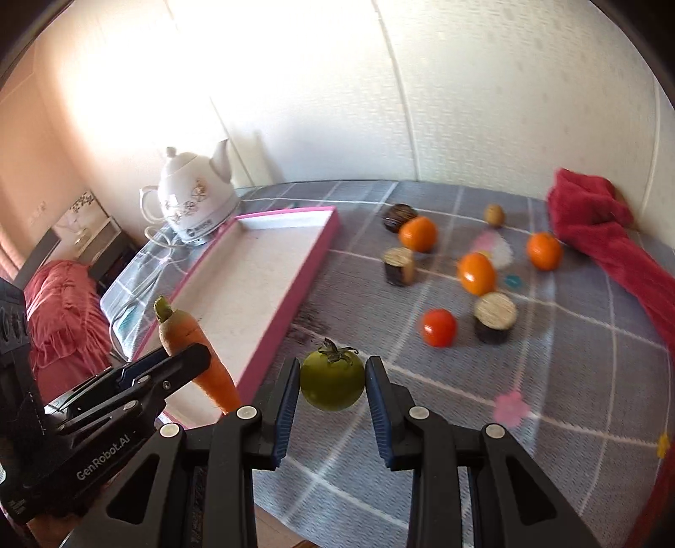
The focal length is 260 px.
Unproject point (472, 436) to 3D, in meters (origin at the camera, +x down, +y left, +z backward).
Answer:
(0.046, -0.045, -0.066)

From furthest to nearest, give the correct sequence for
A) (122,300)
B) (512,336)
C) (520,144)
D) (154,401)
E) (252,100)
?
(122,300) > (252,100) > (520,144) > (512,336) > (154,401)

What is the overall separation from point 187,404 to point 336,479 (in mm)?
171

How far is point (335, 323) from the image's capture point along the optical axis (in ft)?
0.776

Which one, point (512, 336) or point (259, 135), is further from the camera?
point (259, 135)

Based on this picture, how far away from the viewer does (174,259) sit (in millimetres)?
419

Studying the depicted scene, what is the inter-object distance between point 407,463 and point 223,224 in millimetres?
481

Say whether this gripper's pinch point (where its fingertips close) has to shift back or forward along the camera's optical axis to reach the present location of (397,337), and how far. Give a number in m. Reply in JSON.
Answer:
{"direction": "forward", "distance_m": 0.081}

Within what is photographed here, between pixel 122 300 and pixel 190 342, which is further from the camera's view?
pixel 122 300

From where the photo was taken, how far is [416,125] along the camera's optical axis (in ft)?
0.967

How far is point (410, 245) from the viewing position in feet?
0.822

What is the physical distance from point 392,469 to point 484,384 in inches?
5.33

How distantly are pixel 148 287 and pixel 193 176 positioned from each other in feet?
0.751

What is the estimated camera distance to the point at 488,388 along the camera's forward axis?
0.157 metres

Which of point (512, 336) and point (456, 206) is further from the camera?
point (456, 206)

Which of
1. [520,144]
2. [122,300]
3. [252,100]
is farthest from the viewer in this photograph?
[122,300]

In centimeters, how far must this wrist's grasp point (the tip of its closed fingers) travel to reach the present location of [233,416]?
6.4

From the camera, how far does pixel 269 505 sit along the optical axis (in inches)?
5.63

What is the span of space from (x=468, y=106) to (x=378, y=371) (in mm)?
338

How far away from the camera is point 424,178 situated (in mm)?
359

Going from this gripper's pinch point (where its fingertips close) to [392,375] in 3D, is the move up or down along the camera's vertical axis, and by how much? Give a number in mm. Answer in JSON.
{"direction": "down", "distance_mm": 26}

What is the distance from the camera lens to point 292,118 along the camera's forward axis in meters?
0.372

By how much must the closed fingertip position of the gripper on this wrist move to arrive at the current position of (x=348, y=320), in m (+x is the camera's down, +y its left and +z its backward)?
(-0.013, -0.014, -0.106)

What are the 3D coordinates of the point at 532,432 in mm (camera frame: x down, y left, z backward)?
(97, -141, -122)

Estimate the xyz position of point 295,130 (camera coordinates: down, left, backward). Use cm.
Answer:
(-29.2, 6.4, -39.0)

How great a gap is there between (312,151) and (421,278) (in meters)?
0.322

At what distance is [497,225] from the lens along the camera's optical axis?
0.811 ft
